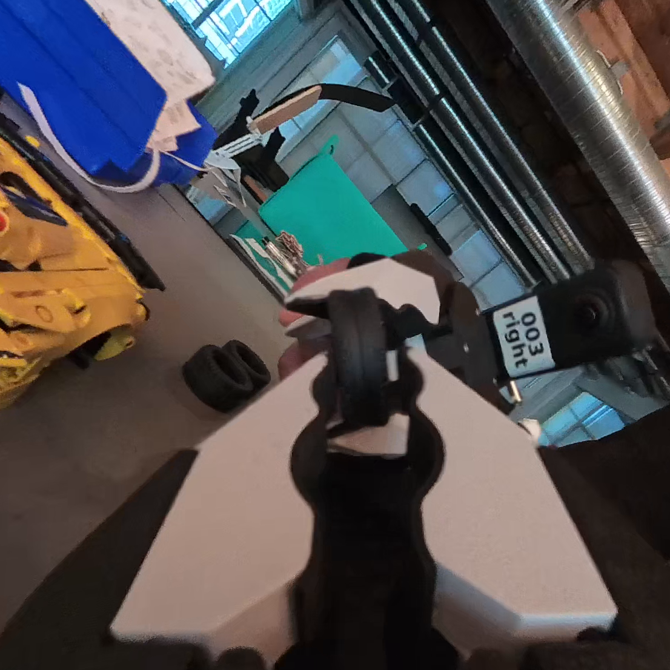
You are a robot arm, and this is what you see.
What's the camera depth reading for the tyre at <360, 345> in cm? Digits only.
13.1
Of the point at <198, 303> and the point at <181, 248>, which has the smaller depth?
point at <198, 303>
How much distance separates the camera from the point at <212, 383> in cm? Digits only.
31.5
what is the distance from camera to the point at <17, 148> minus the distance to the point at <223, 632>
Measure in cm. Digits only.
18.4
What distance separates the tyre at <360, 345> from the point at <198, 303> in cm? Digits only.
35.2
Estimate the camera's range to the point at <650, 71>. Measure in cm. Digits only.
381.8
